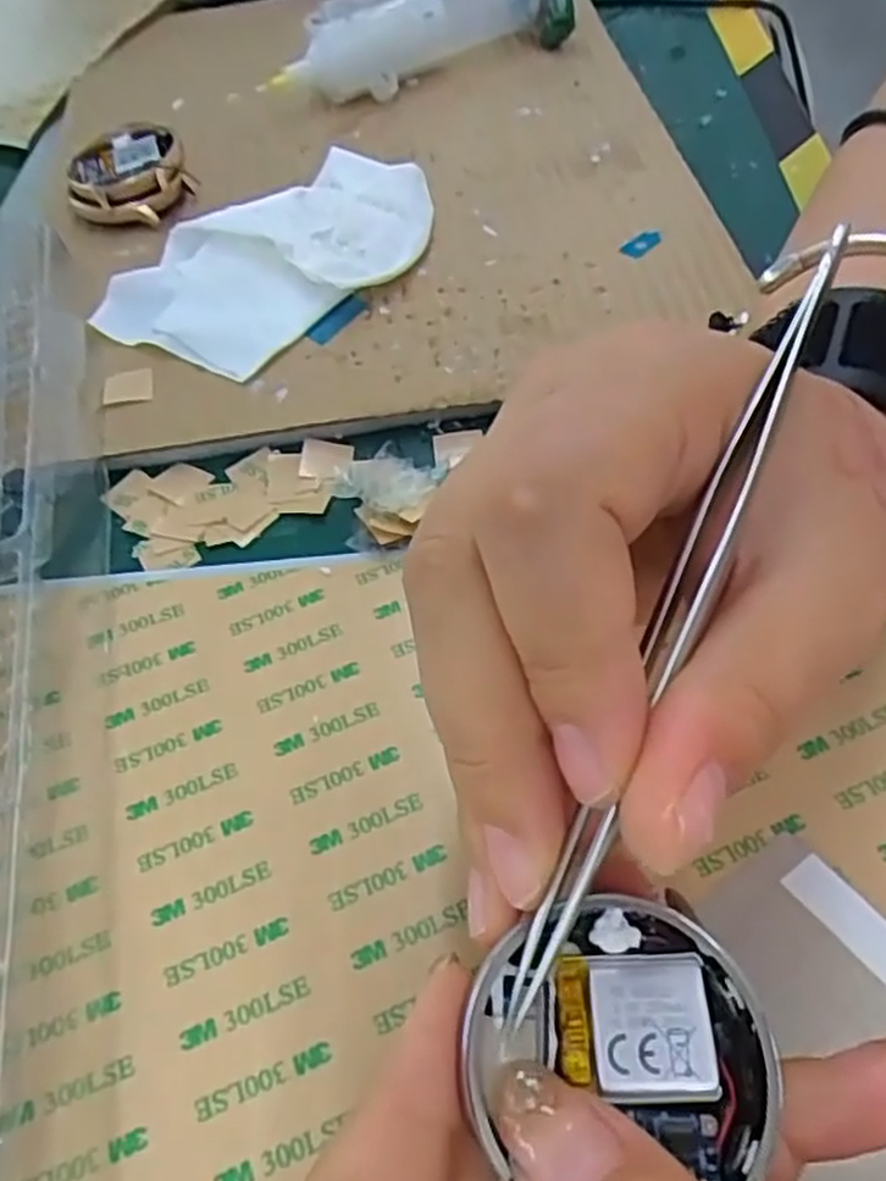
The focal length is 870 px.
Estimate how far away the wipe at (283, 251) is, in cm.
30.1
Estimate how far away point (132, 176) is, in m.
0.33
